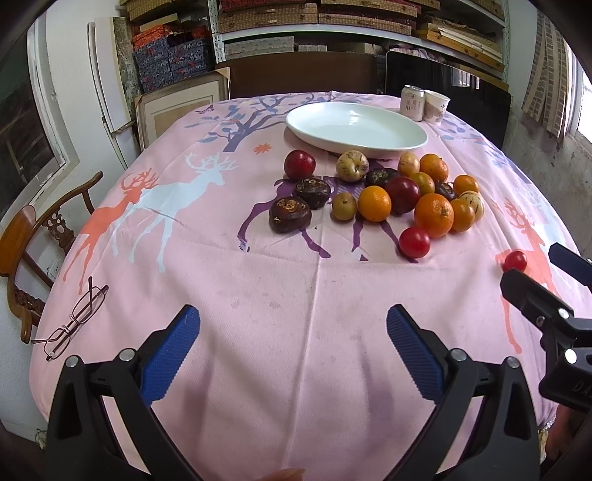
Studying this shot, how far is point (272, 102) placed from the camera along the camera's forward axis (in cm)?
55.0

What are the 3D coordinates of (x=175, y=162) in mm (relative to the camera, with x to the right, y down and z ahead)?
(-199, -138, 333)

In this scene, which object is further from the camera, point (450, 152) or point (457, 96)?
point (457, 96)

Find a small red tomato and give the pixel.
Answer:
[514, 261]

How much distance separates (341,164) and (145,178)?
1.007ft

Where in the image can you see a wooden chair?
[27,241]

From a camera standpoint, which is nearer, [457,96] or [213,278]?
[213,278]

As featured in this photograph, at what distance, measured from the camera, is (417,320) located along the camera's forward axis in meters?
0.153

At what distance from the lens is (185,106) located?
1.041 m

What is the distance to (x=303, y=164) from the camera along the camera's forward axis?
26.3 centimetres

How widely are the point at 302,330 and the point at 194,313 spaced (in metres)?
0.082

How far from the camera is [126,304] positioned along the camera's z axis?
0.168 metres

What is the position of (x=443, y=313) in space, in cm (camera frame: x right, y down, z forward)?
(12.5, 5.8, 15.3)

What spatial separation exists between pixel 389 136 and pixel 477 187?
200 mm

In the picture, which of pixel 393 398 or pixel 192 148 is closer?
pixel 393 398

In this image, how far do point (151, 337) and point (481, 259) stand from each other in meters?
0.285

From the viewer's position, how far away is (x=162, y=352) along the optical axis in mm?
70

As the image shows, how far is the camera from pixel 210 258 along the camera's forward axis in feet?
0.673

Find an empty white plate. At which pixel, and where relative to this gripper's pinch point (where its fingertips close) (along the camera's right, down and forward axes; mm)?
(357, 127), offset (127, -263, 263)

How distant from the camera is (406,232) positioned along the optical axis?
19.0 centimetres
